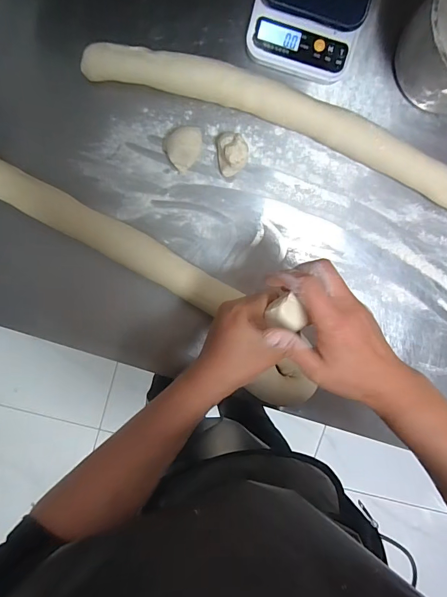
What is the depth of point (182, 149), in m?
0.459
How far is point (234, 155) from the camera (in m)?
0.459
